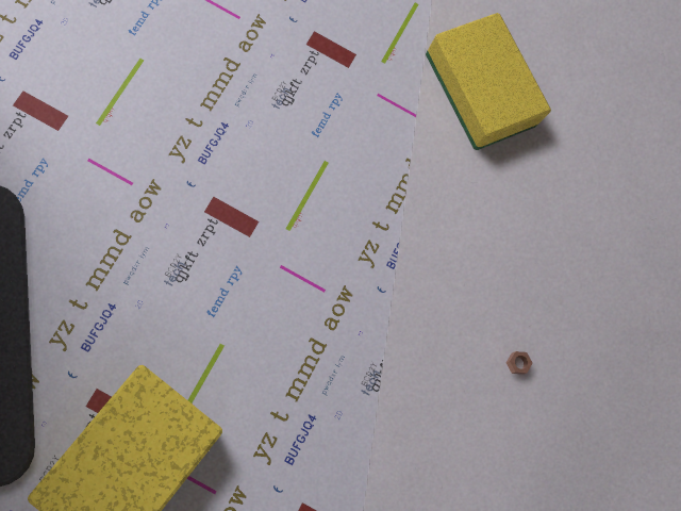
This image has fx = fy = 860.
For the sponge at 130,451 and the nut at 524,358, which is farther from the camera? The nut
Where along the depth axis is point 16,393, counting from the camera? Approximately 59.6 cm
Give me the depth of point 236,99. Approximately 69.3 cm
Please report the distance between the lens and point 480,119. Approximately 68.8 cm
distance camera point 20,404 Approximately 59.4 cm
